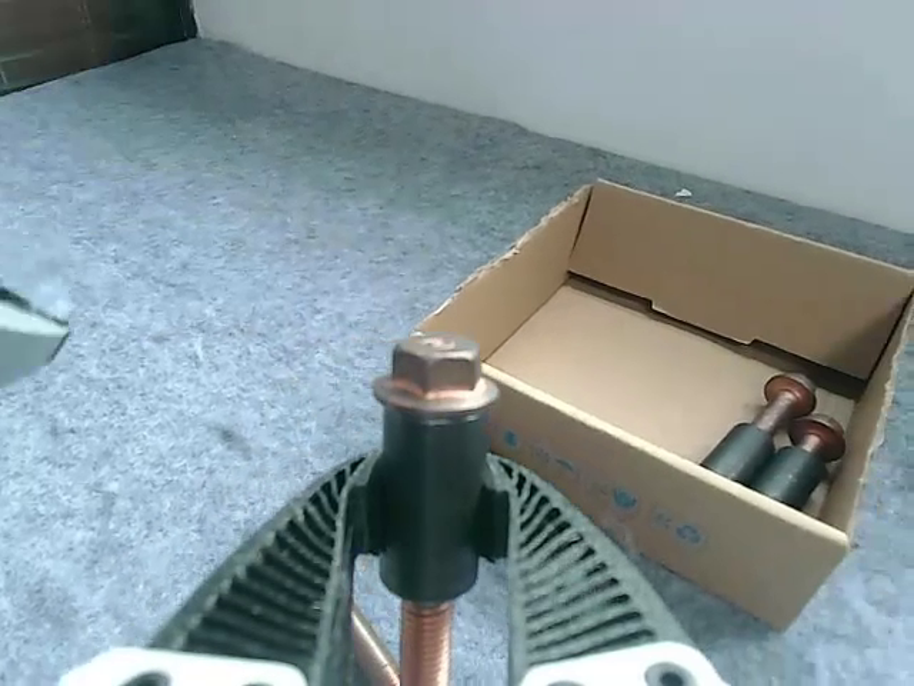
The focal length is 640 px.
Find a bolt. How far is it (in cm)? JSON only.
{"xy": [789, 392], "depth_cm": 26.5}
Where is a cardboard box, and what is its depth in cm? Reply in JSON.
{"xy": [633, 327], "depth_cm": 32.0}
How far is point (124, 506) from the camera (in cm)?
24.0
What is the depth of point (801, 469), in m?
0.234
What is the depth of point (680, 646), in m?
0.076
